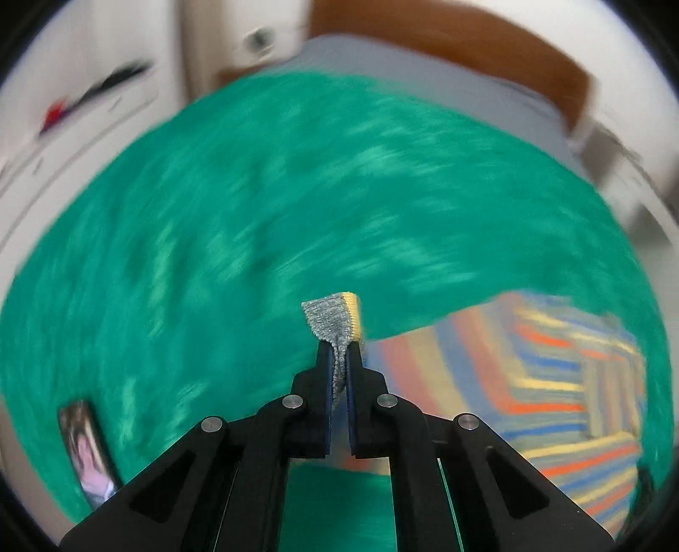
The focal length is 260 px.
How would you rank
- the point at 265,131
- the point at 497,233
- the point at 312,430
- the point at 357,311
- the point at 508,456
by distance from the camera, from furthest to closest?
the point at 265,131 > the point at 497,233 > the point at 357,311 > the point at 312,430 > the point at 508,456

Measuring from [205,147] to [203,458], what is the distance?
0.448m

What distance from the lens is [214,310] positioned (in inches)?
8.48

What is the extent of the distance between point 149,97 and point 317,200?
1.720 m

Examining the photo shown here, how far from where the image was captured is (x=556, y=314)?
0.254 meters

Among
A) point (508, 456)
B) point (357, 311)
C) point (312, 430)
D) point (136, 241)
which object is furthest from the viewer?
point (136, 241)

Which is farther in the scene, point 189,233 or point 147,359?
point 189,233

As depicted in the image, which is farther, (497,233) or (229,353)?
(497,233)

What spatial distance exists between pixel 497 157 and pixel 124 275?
2.427 feet

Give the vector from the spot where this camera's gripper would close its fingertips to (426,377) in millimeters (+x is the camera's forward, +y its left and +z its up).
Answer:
(70, -75, -45)

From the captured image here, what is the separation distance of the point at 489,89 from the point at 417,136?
0.958 meters

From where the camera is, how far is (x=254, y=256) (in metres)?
0.252

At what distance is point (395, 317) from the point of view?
232mm

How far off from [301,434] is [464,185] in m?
0.432

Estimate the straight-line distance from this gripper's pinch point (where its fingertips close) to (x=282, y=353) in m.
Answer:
0.088

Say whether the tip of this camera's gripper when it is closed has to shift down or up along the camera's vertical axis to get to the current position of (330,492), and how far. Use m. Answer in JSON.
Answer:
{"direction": "down", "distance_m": 0.119}

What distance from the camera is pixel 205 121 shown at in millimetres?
429

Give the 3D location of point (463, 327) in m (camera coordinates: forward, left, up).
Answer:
(0.230, -0.121, -0.043)

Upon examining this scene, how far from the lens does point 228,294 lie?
0.741ft

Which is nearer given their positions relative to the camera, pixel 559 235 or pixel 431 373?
pixel 431 373

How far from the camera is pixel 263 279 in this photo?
0.785ft

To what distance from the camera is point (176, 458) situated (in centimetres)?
4.9

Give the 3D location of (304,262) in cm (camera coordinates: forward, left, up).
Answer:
(25.5, 3.1, 2.0)

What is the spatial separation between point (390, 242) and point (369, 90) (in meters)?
0.659

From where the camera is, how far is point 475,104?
797 mm

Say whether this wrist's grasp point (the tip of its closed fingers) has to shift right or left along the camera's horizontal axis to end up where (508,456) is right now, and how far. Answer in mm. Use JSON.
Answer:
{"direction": "right", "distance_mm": 48}

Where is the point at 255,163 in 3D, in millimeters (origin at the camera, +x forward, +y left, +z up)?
(337, 117, 170)
